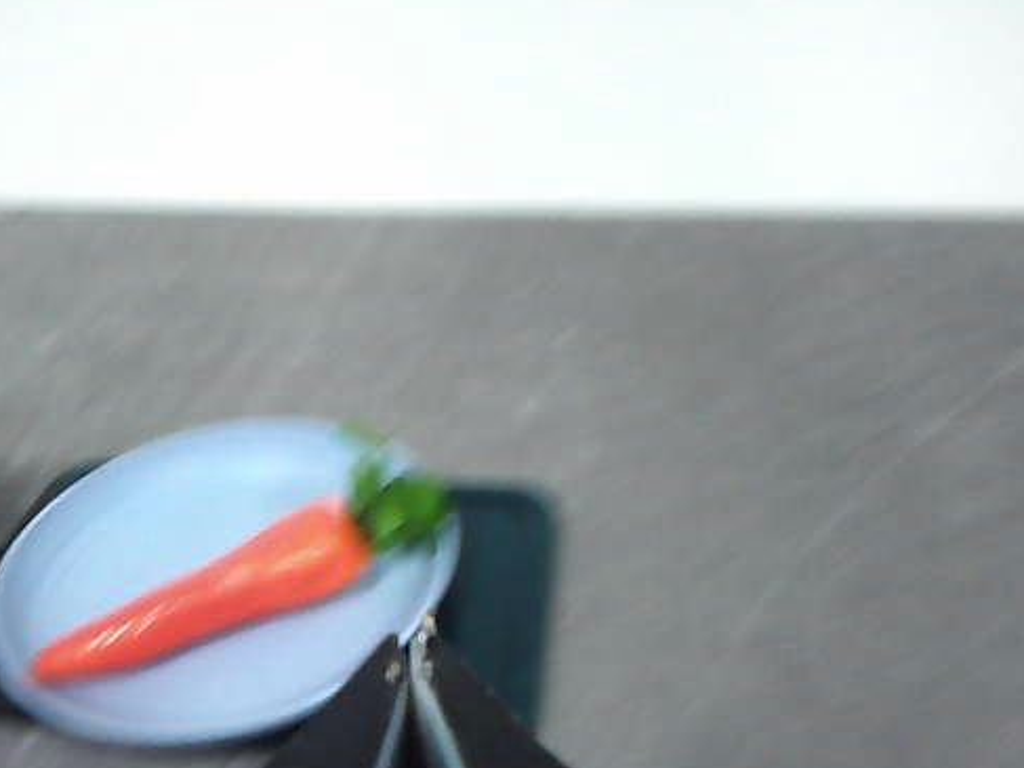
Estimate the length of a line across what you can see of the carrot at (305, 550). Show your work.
Physical size ≈ 16.2 cm
Opposite edges: (92, 676), (429, 478)
Size in the image = √((429 - 92)² + (676 - 478)²) = 391 px
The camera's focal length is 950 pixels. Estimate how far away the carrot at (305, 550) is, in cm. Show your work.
Depth = focal length · physical size / size in the image = 950 · 16.2 / 391 = 39.4 cm
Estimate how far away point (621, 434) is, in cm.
52.0
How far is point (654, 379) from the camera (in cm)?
56.0
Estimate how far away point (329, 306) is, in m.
0.659
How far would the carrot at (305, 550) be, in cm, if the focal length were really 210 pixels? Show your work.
Depth = focal length · physical size / size in the image = 210 · 16.2 / 391 = 8.7 cm
